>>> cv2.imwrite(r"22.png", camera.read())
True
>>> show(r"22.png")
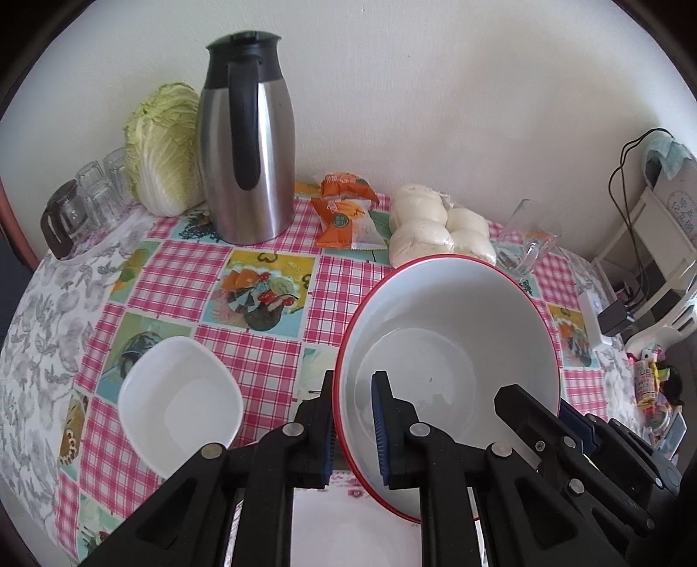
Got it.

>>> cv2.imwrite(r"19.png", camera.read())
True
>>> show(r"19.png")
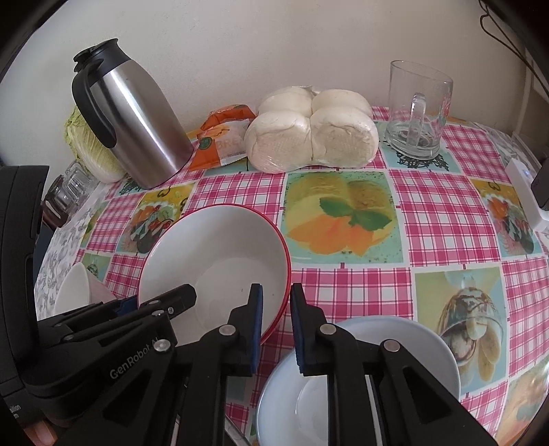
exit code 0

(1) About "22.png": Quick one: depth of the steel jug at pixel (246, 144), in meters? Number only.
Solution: 0.189
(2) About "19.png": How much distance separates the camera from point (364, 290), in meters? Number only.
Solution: 0.155
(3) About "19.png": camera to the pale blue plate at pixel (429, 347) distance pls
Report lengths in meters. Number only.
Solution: 0.080
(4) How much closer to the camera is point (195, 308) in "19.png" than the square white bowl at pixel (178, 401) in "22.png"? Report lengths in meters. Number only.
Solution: 0.052
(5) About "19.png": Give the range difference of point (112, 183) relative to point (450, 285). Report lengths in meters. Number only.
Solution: 0.259
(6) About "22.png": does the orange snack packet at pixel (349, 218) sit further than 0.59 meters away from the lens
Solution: No
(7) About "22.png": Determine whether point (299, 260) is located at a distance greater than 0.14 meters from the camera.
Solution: Yes
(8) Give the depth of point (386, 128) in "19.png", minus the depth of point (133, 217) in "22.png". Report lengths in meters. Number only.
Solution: -0.095
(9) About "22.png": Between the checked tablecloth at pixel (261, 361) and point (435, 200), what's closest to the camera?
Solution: checked tablecloth at pixel (261, 361)
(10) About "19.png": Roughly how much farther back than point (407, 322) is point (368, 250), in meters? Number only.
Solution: 0.082
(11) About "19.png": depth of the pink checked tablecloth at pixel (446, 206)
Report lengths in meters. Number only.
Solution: 0.167
